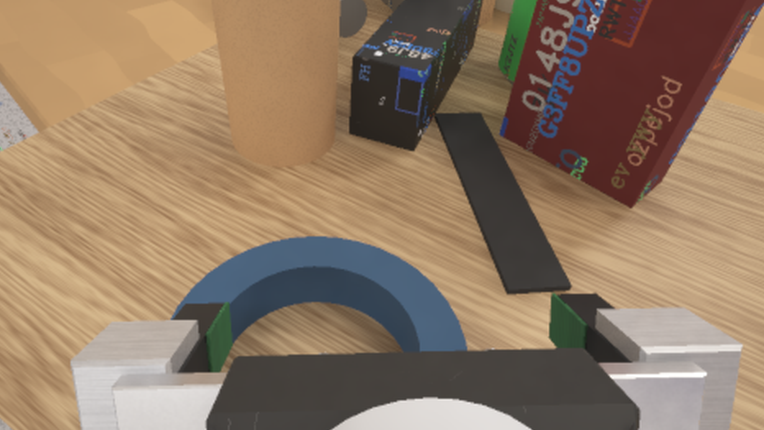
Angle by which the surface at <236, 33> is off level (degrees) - 89°
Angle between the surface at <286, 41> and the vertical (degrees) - 1°
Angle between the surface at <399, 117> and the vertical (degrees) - 0°
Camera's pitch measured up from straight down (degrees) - 47°
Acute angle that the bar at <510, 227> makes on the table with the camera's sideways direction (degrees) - 81°
